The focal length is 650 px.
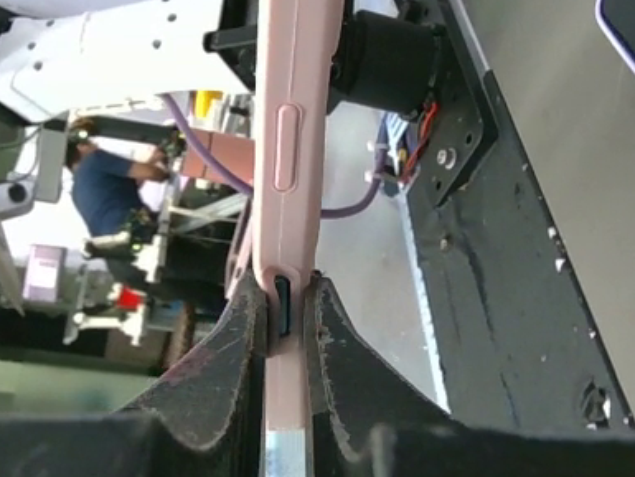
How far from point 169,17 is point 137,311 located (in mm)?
3057

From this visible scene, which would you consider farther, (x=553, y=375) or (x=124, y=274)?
(x=124, y=274)

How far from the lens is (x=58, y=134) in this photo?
2.667ft

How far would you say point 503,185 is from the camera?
35.2 centimetres

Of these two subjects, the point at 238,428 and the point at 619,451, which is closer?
the point at 619,451

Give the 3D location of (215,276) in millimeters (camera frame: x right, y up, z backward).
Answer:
(-480, -175, -3040)

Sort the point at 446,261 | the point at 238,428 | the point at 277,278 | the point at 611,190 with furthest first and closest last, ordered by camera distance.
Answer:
the point at 446,261 → the point at 611,190 → the point at 277,278 → the point at 238,428

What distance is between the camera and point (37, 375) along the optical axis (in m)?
4.87

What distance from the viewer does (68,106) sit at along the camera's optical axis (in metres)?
0.47

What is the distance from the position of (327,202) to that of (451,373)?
1.086 ft

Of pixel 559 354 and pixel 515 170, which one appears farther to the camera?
pixel 515 170

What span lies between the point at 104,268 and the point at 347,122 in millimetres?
2926

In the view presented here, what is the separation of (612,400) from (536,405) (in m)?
0.04

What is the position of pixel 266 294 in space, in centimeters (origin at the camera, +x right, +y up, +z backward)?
(-1.0, -1.1, -12.8)

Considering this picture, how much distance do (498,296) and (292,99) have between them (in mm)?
252

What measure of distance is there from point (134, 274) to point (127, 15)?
8.920 ft

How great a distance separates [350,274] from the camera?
558mm

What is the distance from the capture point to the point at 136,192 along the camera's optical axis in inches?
122.92

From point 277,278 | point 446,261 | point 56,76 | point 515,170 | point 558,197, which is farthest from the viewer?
point 56,76

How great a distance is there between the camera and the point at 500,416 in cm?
31.8

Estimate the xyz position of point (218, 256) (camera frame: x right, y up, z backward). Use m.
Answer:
(-0.475, -0.084, -3.104)

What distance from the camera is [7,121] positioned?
47.4 centimetres

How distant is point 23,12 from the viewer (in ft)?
2.35
